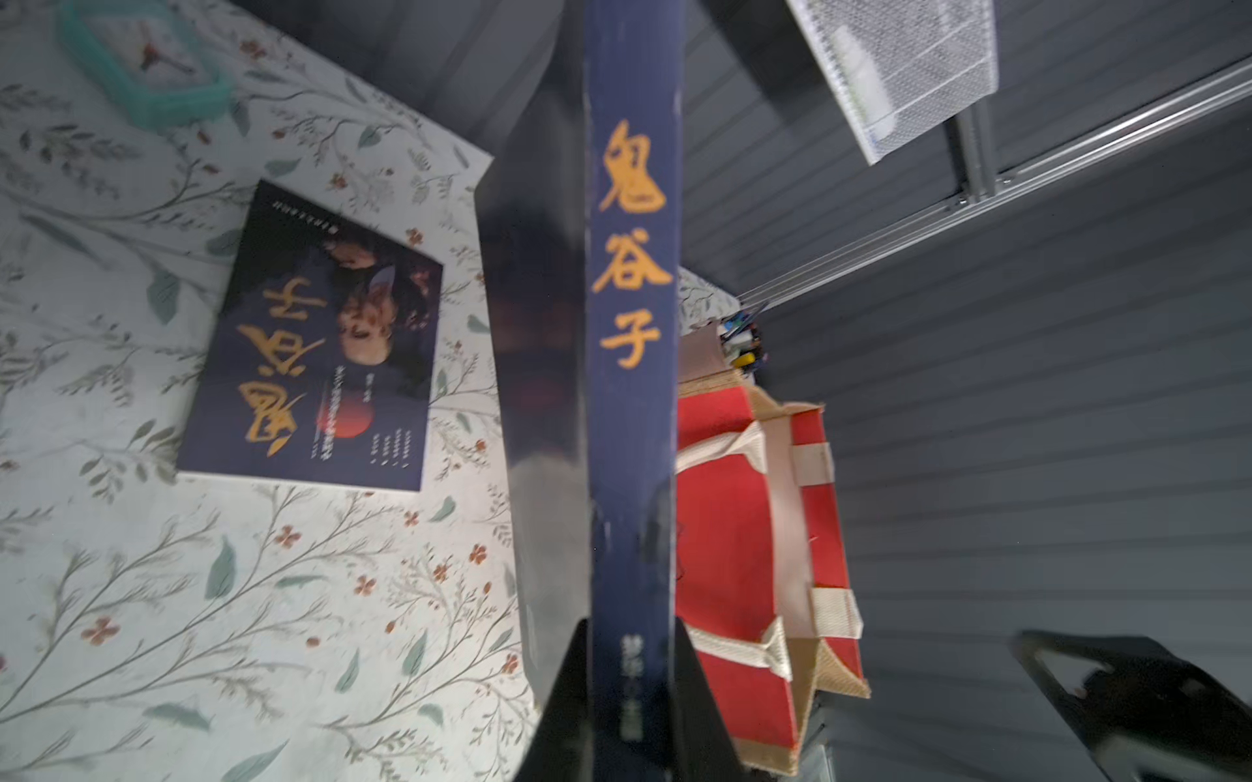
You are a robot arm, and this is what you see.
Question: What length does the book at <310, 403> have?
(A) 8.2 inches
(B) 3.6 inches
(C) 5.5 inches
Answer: (A) 8.2 inches

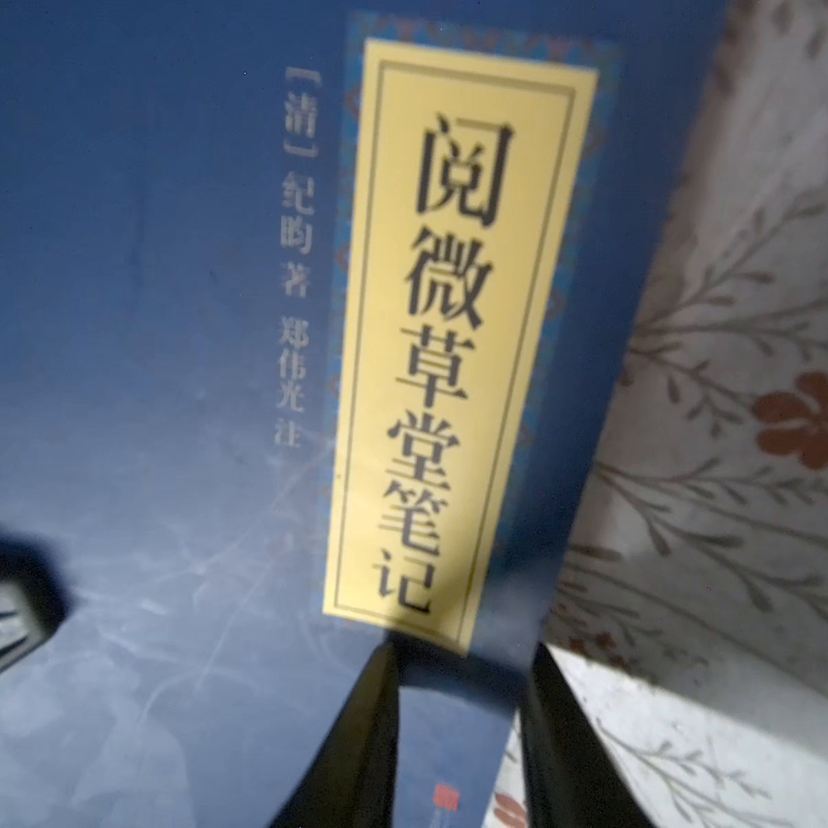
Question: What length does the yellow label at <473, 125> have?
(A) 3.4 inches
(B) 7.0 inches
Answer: (A) 3.4 inches

